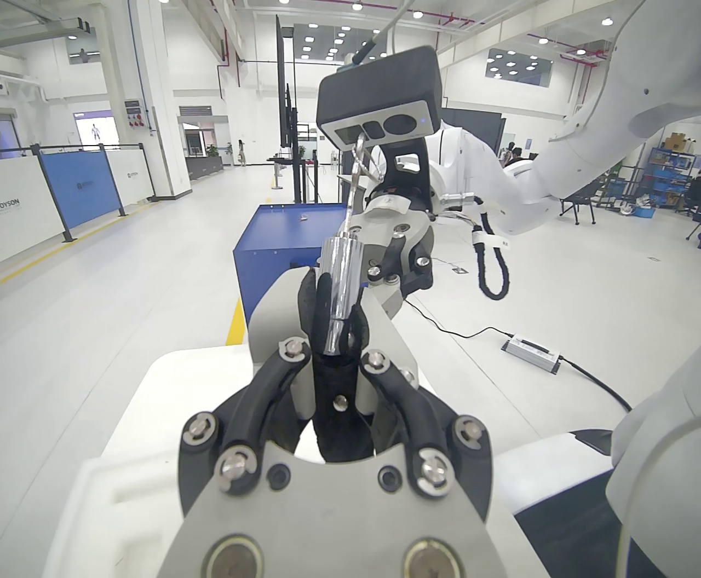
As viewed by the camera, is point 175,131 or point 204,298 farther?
point 175,131

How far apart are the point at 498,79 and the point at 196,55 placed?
6.90m

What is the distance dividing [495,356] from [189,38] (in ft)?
26.87

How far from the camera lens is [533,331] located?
5.724 ft

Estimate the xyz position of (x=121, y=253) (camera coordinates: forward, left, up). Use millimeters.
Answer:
(2798, 2360, 440)

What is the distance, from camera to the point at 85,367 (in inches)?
52.98

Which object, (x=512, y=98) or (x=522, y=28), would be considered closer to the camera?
(x=522, y=28)

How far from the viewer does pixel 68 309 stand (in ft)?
6.01

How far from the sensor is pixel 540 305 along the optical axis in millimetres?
2032

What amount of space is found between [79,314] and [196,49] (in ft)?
22.35

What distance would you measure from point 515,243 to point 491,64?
209.23 inches

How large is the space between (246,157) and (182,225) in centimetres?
403.3

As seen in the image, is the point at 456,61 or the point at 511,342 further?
the point at 456,61

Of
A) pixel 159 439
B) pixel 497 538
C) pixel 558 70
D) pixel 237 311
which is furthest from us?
pixel 558 70

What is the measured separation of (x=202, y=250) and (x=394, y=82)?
10.312 feet

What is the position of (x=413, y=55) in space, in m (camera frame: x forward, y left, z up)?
(0.130, -0.041, 0.124)

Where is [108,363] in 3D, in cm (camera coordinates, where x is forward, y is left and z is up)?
(138.4, 124.8, -38.4)

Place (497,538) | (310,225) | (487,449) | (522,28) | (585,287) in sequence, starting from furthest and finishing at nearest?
(522,28) → (585,287) → (310,225) → (497,538) → (487,449)

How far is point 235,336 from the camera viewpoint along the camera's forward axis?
1.63 m

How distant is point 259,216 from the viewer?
99.0 cm

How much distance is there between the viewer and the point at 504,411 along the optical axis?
1201 mm

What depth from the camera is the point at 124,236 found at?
3358 mm

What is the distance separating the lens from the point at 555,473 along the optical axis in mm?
609
